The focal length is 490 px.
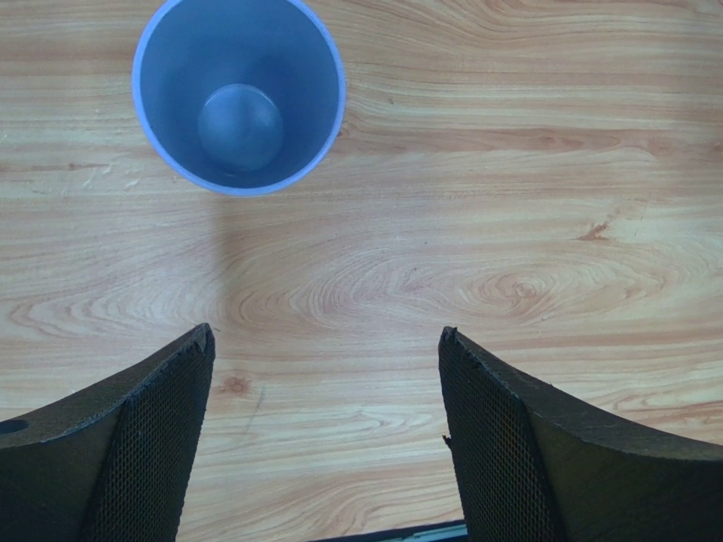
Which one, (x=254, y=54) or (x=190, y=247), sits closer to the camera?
(x=254, y=54)

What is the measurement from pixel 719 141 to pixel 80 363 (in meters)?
0.453

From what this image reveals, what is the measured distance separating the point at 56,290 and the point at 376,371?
20.0cm

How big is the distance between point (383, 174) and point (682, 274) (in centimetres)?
23.9

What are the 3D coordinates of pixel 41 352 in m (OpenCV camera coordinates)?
(-0.187, 0.048, 0.270)

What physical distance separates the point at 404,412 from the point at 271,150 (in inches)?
7.54

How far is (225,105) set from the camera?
0.274 m

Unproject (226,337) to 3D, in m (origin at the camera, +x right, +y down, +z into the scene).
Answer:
(-0.084, 0.041, 0.296)

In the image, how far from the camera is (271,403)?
0.309m

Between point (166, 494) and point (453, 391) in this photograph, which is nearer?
point (166, 494)

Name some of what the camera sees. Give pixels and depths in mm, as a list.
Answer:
- table (575, 227): 344 mm
- freed lavender cup (239, 96): 275 mm

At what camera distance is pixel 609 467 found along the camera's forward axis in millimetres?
60

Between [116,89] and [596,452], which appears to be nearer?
[596,452]

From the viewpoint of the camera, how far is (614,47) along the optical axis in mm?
332

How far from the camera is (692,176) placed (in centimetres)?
36.2

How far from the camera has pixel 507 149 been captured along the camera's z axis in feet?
1.063

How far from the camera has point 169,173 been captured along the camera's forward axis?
0.275 meters

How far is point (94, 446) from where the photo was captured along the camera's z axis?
0.070 m
